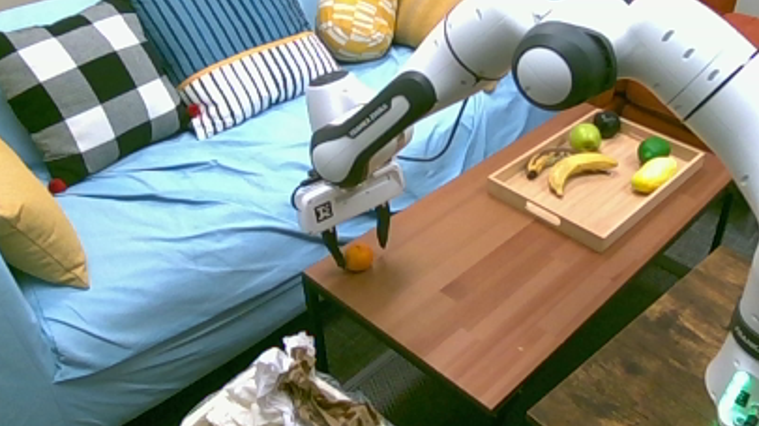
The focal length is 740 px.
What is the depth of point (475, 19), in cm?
92.1
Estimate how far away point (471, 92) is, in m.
1.000
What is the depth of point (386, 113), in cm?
101.2
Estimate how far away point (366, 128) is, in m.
1.036
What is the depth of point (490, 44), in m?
0.923
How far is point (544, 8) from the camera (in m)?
0.905
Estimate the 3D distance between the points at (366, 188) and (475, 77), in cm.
39.5
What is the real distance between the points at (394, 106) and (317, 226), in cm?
34.2
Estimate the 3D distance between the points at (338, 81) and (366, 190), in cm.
21.6
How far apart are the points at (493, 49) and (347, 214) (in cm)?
47.9
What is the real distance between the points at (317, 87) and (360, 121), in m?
0.163
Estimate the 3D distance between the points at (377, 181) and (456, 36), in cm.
42.2
